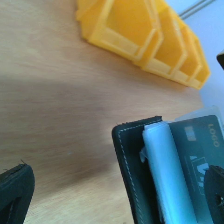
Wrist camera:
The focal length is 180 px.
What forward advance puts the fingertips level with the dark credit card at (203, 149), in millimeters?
Around 16 mm.
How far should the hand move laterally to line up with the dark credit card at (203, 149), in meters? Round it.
Right 0.05 m.
